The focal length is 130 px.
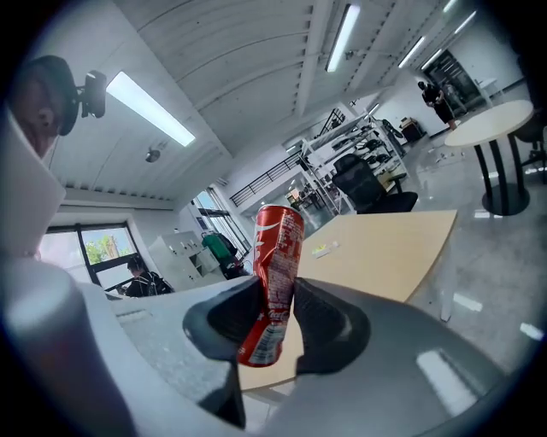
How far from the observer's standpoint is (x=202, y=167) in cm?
241.7

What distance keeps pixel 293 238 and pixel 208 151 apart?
266.1 cm

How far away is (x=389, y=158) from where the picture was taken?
2217 millimetres

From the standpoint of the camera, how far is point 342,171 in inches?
52.03

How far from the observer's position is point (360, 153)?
2.218m

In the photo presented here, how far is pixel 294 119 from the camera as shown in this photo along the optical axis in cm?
255.5

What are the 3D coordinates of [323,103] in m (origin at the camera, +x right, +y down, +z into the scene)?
(1.123, -2.742, 2.498)

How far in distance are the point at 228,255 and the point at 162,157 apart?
8.494 feet

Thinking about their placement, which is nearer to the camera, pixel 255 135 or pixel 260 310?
pixel 260 310

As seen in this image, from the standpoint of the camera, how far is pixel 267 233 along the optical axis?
10.9cm

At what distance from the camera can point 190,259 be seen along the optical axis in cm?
177.4

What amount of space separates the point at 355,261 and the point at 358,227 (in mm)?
319

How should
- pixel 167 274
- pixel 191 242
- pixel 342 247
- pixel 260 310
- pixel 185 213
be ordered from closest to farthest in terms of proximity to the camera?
pixel 260 310 → pixel 342 247 → pixel 167 274 → pixel 191 242 → pixel 185 213

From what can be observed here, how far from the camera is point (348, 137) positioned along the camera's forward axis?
213.3cm

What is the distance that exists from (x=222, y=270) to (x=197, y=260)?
1.149 m

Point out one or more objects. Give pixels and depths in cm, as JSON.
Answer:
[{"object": "can", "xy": [276, 271], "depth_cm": 9.9}]

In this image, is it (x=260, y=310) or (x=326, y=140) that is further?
(x=326, y=140)

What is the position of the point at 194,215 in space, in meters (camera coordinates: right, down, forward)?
(-2.430, 0.026, 3.372)
